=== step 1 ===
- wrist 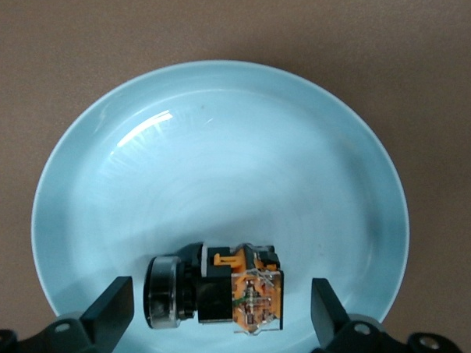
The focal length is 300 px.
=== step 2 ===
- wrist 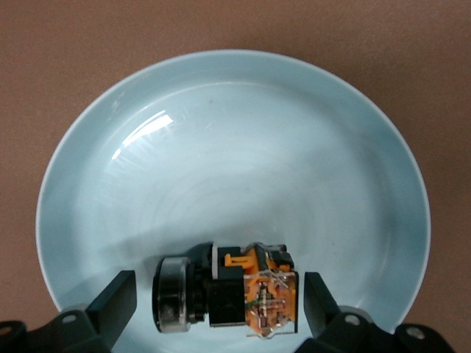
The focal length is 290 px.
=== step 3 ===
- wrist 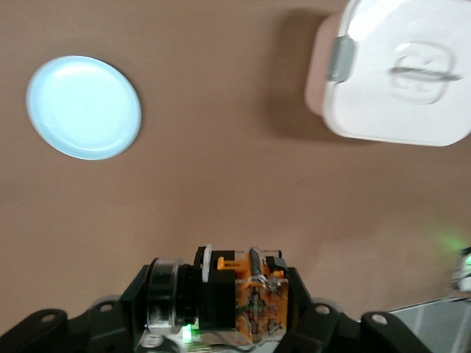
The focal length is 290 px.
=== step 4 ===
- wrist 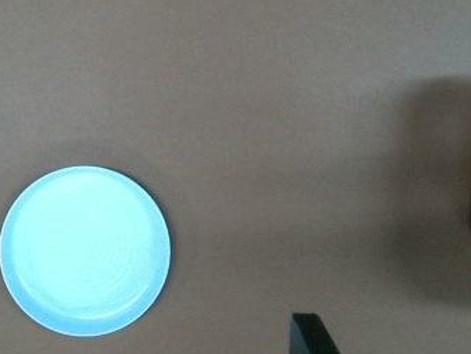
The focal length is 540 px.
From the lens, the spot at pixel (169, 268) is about 61.2 centimetres away.
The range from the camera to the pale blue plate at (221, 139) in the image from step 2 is 13.7 centimetres.
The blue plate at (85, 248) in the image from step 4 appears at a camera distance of 59.2 centimetres.
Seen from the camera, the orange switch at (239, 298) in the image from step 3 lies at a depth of 12.2 centimetres.
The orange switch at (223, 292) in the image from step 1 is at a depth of 14.1 centimetres.
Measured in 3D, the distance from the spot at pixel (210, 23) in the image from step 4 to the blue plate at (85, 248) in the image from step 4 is 28.7 centimetres.
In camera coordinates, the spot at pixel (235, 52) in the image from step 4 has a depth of 60.5 centimetres.
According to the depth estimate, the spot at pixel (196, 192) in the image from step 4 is 61.0 centimetres from the camera.
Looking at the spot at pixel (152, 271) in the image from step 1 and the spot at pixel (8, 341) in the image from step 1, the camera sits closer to the spot at pixel (8, 341) in the image from step 1.
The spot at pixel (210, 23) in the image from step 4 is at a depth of 59.8 centimetres.
